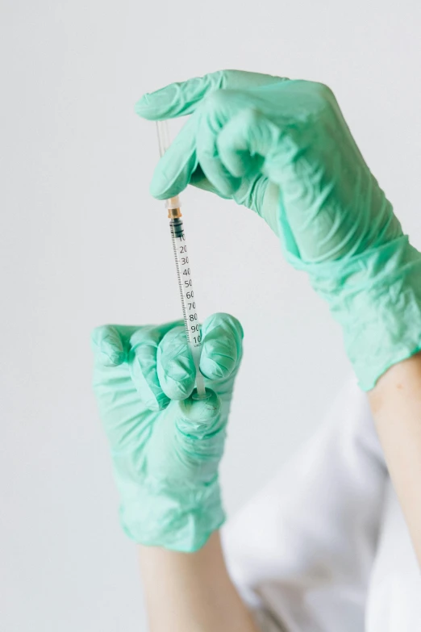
> Tell me the actual length of the syringe. Report lengths in cm. Leave out the unit.
13.6
> Give me the range from the camera to the syringe. Report lengths in cm. Leave out the unit.
52.2
